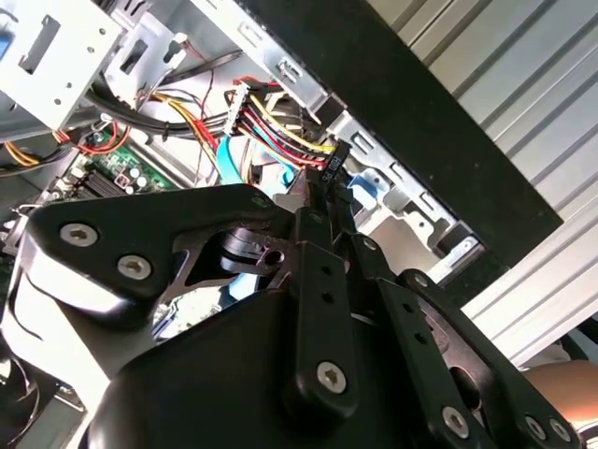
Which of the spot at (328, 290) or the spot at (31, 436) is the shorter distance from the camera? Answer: spot at (328, 290)
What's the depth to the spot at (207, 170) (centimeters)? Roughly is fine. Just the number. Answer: 34
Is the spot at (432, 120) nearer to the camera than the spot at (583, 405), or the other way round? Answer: spot at (432, 120)
